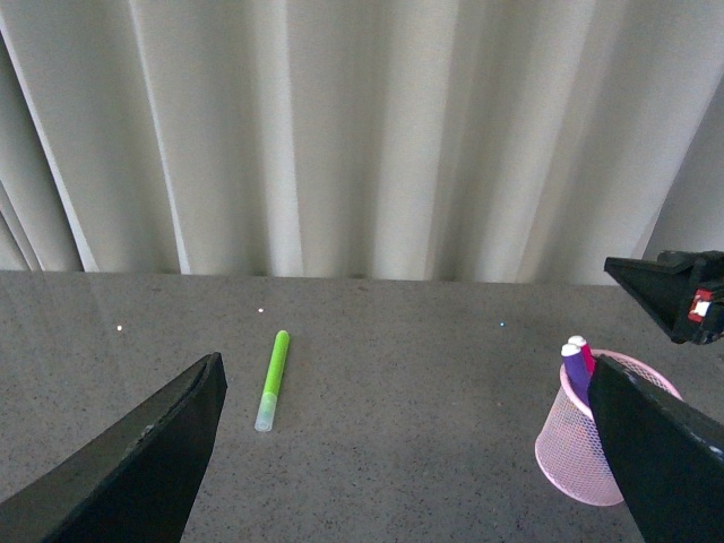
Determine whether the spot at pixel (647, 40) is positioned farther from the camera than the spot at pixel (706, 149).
No.
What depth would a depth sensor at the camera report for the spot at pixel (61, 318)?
Relative to the camera, the spot at pixel (61, 318) sits at a depth of 0.547 m.
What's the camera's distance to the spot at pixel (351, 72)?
The camera sees the spot at pixel (351, 72) at a depth of 0.515 m.
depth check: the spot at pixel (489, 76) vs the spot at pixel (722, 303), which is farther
Comparing the spot at pixel (489, 76) with the spot at pixel (722, 303), the object at greater depth is the spot at pixel (489, 76).
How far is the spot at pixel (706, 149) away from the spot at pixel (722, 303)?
The real-world distance between the spot at pixel (706, 149) and the spot at pixel (722, 303) is approximately 0.435 m.
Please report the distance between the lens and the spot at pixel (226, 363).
In this image, the depth of the spot at pixel (226, 363) is roughly 0.494 m.
